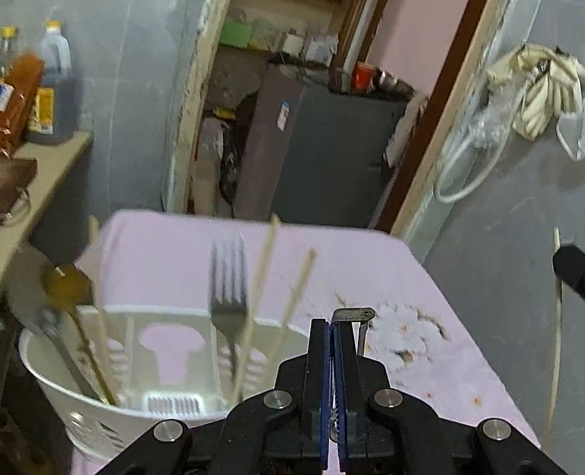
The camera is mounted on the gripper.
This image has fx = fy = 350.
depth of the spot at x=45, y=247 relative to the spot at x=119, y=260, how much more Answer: 39.1 cm
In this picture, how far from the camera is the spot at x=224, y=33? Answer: 160.7 cm
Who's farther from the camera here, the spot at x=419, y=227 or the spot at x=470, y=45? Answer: the spot at x=419, y=227
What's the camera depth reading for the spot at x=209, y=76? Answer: 73.0 cm
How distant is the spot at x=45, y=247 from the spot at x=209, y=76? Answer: 62.6 cm
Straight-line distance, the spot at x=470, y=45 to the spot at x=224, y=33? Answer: 129.4 cm
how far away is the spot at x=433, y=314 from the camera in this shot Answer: 48.0 cm
